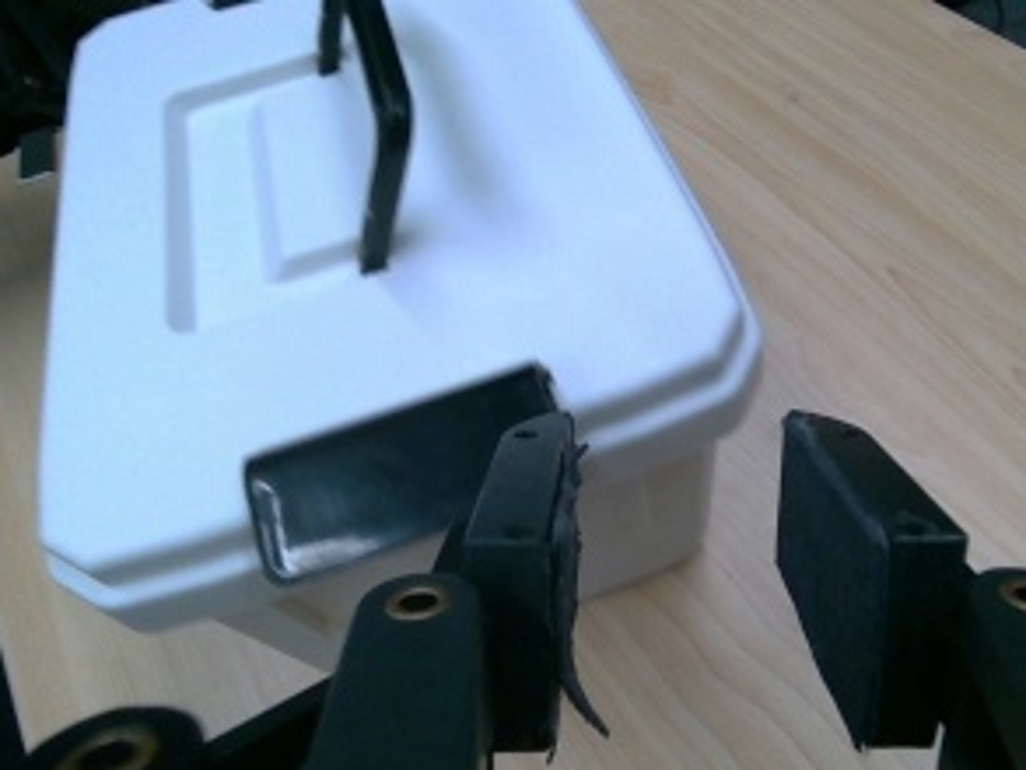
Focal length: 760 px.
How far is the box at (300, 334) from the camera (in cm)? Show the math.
Real size ≈ 18.5 cm
Endpoints: (50, 334), (758, 334)
Size in pixels = 758 - 50 = 708 px
Depth = focal length × real size / size in pixels = 760 × 18.5 / 708 = 19.9 cm
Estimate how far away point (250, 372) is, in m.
0.19
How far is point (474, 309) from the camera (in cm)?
19.0
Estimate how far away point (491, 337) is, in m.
0.18
